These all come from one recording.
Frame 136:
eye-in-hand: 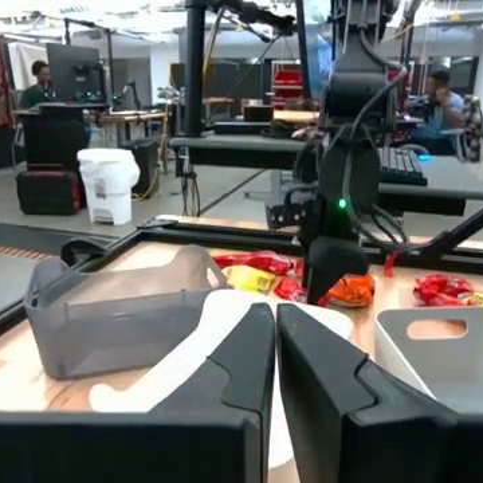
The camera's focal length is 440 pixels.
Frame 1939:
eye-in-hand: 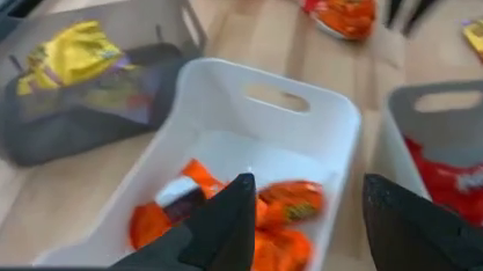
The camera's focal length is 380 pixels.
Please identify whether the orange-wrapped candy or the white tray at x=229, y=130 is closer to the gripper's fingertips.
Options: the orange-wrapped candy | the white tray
the orange-wrapped candy
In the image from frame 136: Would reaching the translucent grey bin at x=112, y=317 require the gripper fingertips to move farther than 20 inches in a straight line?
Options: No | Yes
No
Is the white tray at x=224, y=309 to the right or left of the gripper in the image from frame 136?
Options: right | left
left
